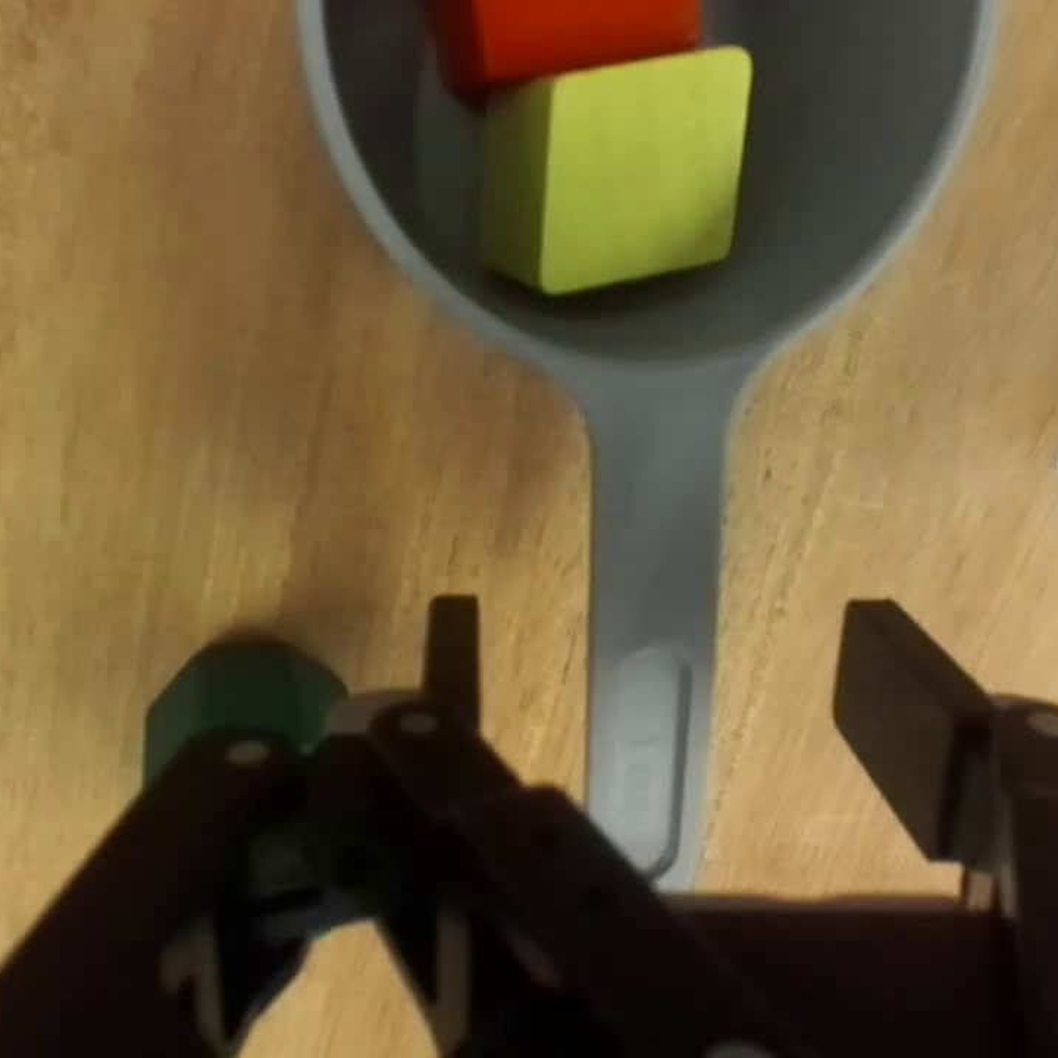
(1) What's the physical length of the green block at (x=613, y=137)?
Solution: Best guess, 40 mm.
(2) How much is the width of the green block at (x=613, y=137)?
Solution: roughly 28 mm
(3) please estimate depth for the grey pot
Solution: The camera is 141 mm from the grey pot.
